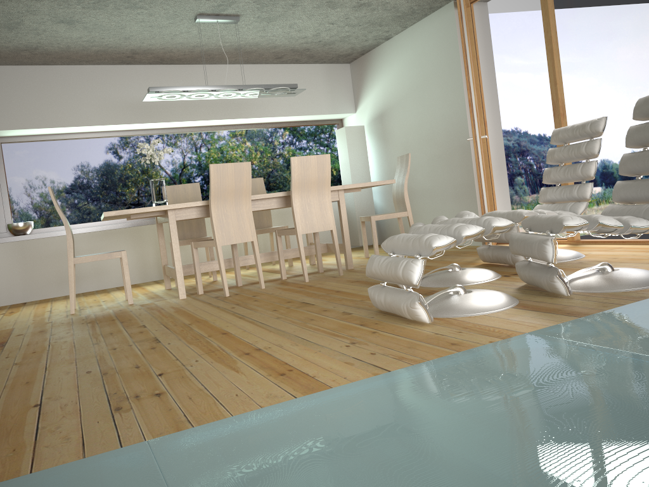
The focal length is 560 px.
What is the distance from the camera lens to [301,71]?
723 cm

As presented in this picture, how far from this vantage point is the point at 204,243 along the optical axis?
4.47 m

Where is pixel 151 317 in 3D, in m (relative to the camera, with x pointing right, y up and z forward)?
(-1.16, -0.61, 3.76)

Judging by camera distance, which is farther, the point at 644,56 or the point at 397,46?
the point at 397,46

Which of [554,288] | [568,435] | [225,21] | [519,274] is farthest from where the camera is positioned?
[225,21]

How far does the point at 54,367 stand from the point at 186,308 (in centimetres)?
136

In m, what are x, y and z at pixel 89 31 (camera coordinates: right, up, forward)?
(-2.15, 1.78, 5.13)

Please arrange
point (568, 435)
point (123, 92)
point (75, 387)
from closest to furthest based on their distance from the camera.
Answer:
point (568, 435)
point (75, 387)
point (123, 92)

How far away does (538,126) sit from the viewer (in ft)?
64.1

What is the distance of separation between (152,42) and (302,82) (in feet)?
7.00

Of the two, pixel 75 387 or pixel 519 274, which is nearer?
pixel 75 387

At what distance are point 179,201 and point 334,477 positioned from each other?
197 inches

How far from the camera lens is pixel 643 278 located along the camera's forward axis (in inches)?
109

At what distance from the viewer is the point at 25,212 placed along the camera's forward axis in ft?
20.4

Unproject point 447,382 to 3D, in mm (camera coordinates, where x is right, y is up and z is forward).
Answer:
(376, -479, 1725)

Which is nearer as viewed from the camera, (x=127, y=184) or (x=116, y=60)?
(x=116, y=60)

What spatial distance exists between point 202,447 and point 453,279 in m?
2.32

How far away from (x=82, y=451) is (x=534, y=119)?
20.1 m

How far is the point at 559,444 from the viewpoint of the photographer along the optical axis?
1.23 m

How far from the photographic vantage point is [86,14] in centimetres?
473

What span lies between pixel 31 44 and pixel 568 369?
5.45 m

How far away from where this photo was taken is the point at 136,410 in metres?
1.84

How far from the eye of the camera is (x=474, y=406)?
4.96ft
